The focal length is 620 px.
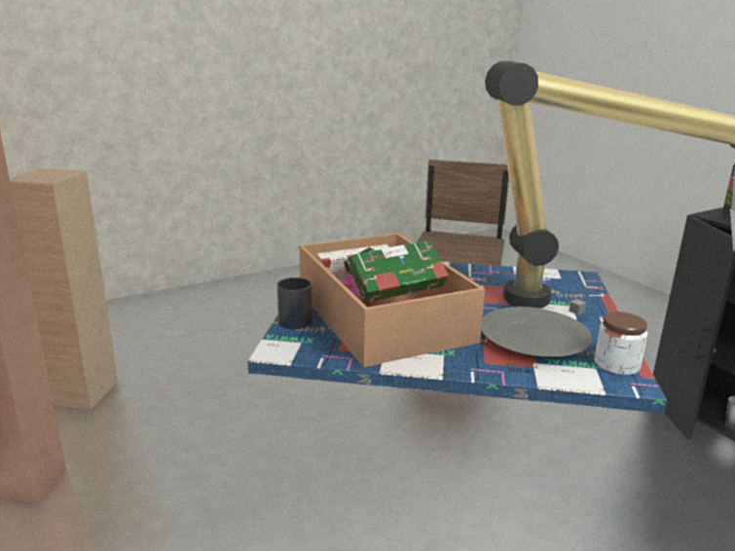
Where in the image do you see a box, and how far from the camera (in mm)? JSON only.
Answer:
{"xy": [397, 271], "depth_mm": 1273}

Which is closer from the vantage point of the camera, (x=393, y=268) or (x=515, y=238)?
(x=393, y=268)

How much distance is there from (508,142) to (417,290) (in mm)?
368

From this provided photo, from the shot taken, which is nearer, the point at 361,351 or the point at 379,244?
the point at 361,351

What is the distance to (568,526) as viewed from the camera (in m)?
2.033

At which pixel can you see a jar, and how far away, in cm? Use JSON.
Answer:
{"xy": [621, 343], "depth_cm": 114.4}

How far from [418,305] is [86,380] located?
185.8 centimetres

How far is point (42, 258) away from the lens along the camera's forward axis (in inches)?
91.82

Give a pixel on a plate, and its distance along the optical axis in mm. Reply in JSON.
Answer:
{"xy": [535, 331], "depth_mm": 1325}

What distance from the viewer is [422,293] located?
146.3 cm

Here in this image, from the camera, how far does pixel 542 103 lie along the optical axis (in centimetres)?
129.8

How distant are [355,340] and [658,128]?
2.679ft

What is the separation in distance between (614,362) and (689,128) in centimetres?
58.3

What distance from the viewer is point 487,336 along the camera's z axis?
1260 mm

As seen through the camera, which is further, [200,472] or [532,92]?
[200,472]

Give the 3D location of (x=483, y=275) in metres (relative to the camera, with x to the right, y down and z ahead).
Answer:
(0.302, -0.001, 1.628)

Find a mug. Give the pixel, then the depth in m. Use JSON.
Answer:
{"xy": [294, 303], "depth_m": 1.297}

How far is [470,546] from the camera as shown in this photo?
1944 millimetres

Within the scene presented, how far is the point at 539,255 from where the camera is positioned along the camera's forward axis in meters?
1.394

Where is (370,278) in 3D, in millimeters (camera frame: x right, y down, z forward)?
(6, 7, 1247)

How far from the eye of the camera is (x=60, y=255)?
2316 millimetres
